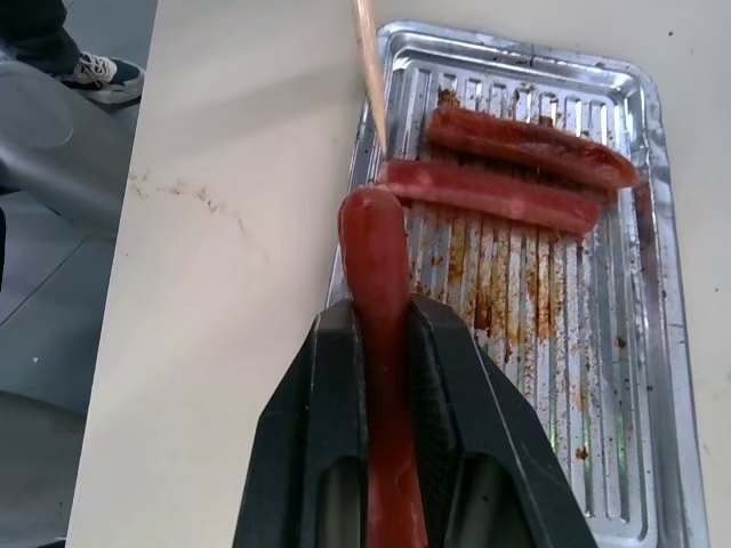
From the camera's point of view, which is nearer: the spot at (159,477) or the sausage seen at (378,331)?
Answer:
Going with the sausage seen at (378,331).
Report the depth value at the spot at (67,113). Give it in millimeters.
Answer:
About 344 mm from the camera.
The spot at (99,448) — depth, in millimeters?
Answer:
I'd say 155 mm.
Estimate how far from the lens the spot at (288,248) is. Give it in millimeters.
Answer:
Depth: 195 mm.
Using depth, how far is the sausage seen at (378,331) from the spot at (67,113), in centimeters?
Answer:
Roughly 36.9 cm.
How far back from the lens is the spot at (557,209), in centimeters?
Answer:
Maybe 19.2 cm.
